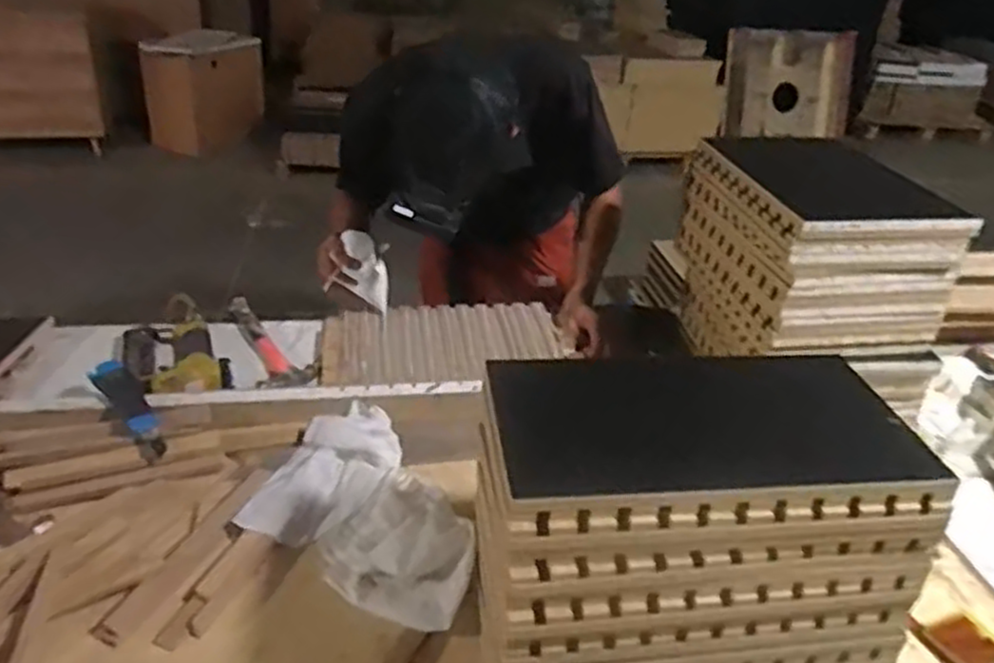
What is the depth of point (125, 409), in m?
0.901
